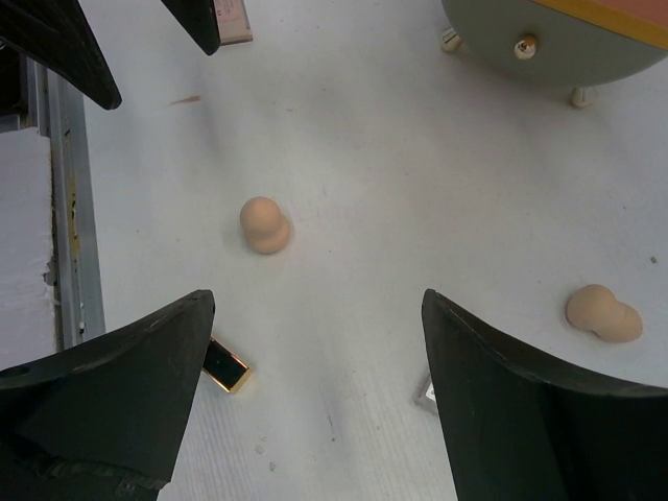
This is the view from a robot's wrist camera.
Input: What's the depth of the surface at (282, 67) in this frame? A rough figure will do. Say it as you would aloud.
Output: Forty-four centimetres.
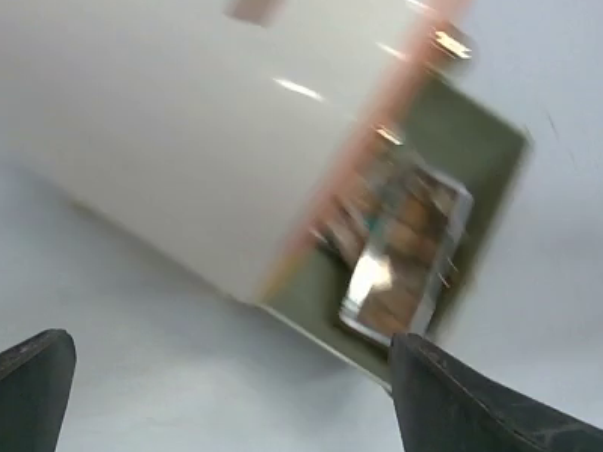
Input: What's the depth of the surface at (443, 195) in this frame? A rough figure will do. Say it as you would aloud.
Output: Forty-three centimetres.
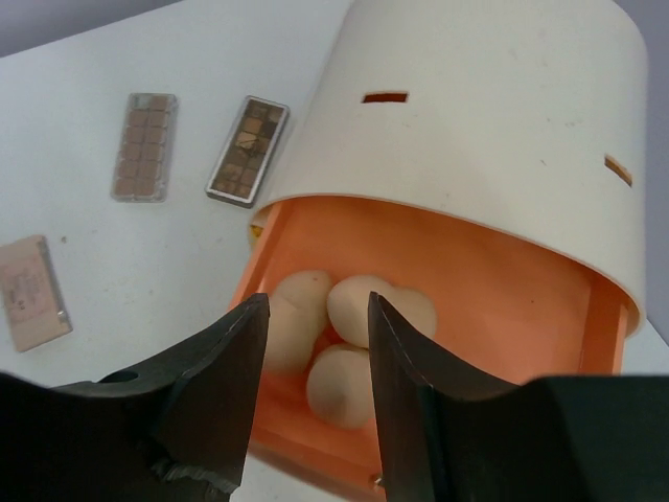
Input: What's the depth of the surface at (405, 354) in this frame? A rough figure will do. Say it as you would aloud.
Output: Nine centimetres.
